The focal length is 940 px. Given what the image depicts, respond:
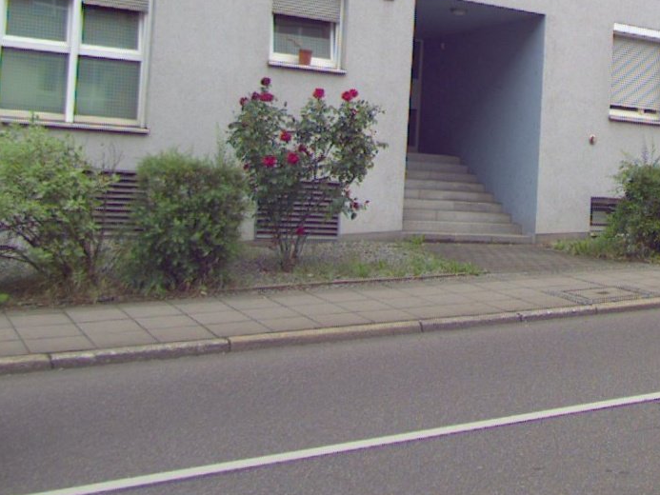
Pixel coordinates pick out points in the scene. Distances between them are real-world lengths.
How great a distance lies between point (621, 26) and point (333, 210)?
6314mm

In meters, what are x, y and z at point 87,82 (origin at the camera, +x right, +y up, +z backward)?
(-3.13, 2.08, -12.44)

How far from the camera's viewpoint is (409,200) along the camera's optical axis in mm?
15311

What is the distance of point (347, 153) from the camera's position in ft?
36.8

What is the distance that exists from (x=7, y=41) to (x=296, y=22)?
489cm

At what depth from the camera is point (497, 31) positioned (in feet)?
52.7

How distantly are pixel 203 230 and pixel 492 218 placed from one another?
6491mm

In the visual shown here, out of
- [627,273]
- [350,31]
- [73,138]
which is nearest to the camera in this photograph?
[627,273]

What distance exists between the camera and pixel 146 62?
1243 centimetres

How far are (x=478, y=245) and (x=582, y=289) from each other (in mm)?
3218

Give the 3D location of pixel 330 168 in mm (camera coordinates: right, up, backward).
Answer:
(17, 1095, -13607)

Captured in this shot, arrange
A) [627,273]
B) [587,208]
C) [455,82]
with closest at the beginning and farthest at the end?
[627,273]
[587,208]
[455,82]

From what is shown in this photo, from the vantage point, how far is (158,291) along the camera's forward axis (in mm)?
10017

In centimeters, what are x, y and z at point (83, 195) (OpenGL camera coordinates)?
(-250, 54, -996)

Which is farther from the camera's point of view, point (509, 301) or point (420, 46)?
point (420, 46)

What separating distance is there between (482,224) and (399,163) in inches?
79.3

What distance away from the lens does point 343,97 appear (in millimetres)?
13615

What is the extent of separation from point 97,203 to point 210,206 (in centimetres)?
269

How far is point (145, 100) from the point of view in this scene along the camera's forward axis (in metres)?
12.5

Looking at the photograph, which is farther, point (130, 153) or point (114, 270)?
point (130, 153)

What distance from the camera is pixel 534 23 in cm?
1506

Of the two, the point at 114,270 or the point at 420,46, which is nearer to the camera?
the point at 114,270

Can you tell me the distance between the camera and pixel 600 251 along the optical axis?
13.6 metres
